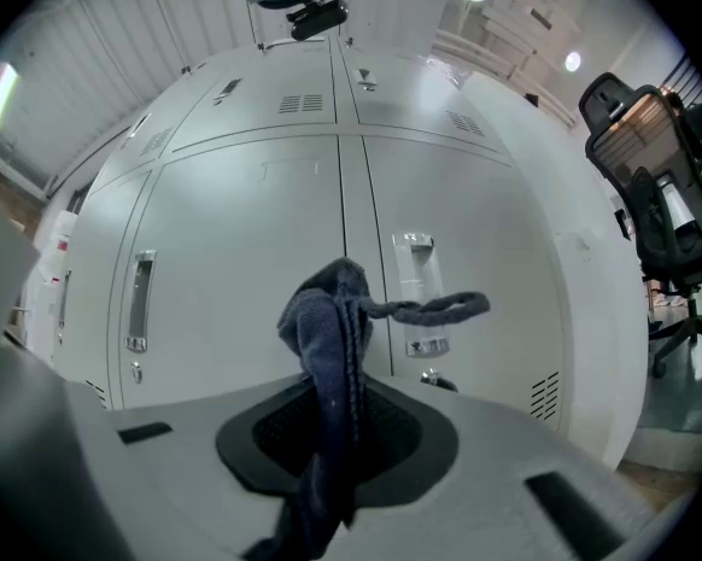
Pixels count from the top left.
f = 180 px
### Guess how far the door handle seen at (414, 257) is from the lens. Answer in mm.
about 158 mm

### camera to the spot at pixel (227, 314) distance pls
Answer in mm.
about 131 mm

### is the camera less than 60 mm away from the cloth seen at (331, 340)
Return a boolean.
false

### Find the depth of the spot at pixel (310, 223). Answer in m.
about 0.157 m

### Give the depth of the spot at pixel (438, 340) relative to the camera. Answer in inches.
about 5.6 in

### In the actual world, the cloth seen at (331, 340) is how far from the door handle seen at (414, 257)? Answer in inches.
about 4.3 in

